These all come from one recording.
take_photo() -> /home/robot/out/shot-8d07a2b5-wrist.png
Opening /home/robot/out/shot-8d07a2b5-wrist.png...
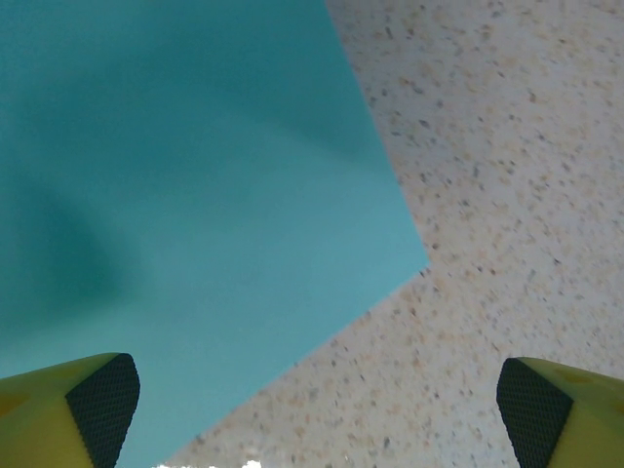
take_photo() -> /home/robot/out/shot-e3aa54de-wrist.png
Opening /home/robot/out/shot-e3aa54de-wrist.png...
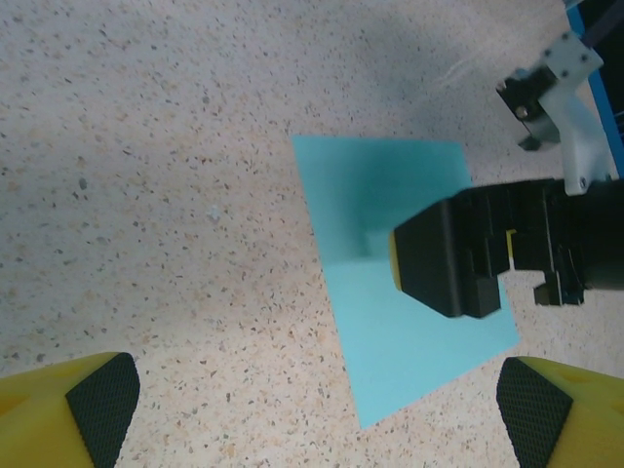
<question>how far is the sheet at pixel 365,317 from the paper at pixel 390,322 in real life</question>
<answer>0.8 in</answer>
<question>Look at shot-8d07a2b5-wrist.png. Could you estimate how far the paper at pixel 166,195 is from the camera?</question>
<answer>4.4 in</answer>
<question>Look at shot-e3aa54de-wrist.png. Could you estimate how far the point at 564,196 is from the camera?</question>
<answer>7.2 in</answer>
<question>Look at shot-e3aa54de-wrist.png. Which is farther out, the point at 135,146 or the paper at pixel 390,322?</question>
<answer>the paper at pixel 390,322</answer>
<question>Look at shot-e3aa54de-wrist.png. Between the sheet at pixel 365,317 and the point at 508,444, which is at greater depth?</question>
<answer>the point at 508,444</answer>
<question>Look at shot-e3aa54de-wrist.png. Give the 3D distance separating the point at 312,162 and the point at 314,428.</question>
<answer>6.4 in</answer>
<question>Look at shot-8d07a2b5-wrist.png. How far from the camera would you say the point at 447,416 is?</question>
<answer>6.7 in</answer>
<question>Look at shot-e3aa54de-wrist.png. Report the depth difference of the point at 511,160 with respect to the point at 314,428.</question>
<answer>7.7 in</answer>
